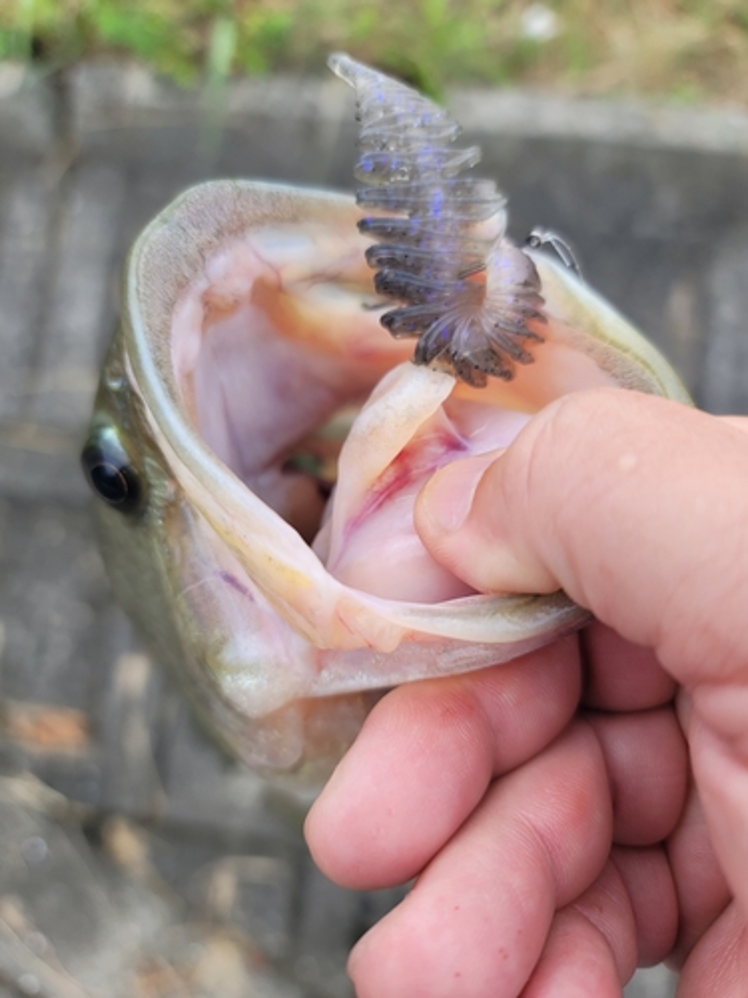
**From this vantage point, how far off is the surface at [531, 619], in cm? A rough figure will do.**
24

**Give the depth of the soft plastic lure near [437, 234] relative to the camera. I need it in cm. A rough figure will do.**
24

**Tell me the distance from the viewpoint to the surface at [589, 661]. I need it in cm. A rough figure will do.**
29

**How far off is the surface at [499, 683] from whoever took this picture, in cm? A rough figure will do.**
27

**For the log: distance between the surface at [499, 683] and the soft plastic lure near [437, 234], in cm? A rough figure will do.**
8

